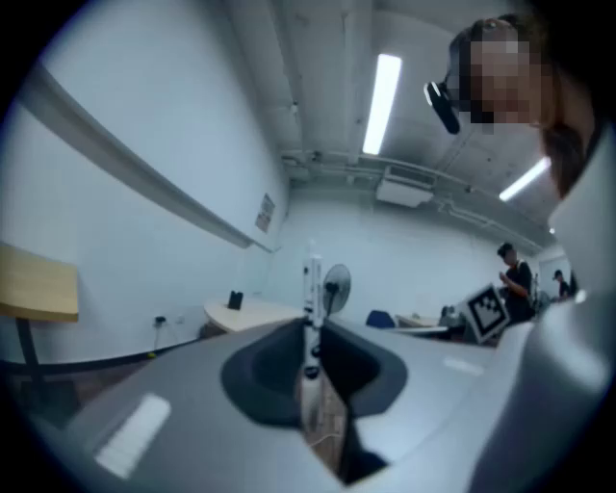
The depth of the point at [377, 266] exceeds that of the white marker at [312, 288] by 7.6 feet.
From the white marker at [312, 288] to the point at [363, 186] it is 10.4 feet.
From where the picture was taken, the point at [402, 283] is about 7.5 feet away.
